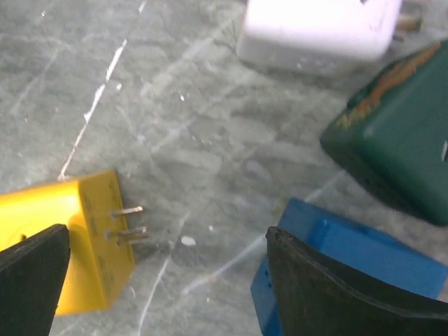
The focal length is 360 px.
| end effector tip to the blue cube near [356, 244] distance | 0.077 meters |
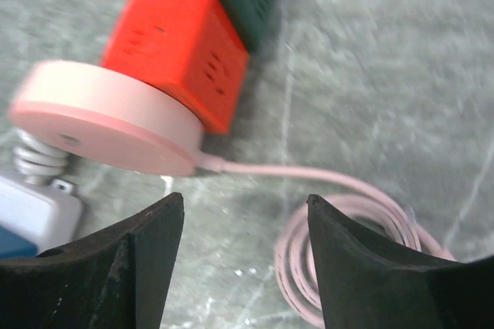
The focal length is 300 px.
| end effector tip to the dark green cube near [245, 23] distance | 0.106 meters |
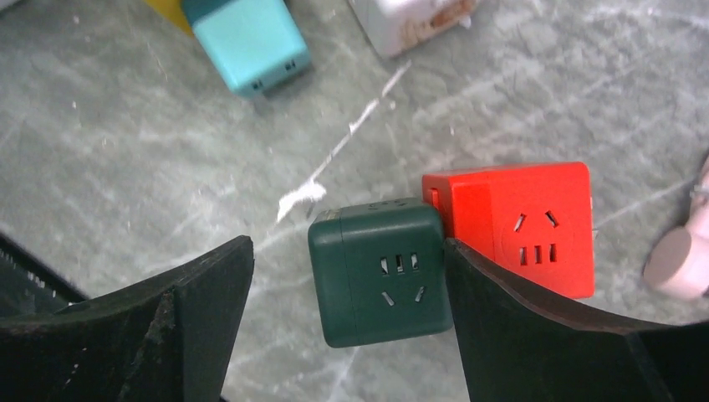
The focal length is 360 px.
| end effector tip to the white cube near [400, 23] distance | 0.097 meters |
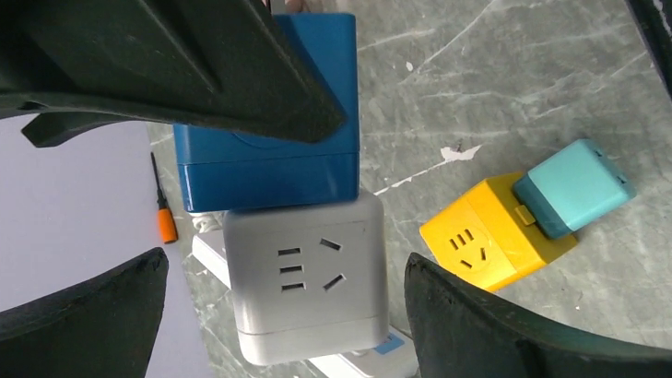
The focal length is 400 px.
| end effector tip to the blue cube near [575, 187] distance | 0.170 meters |
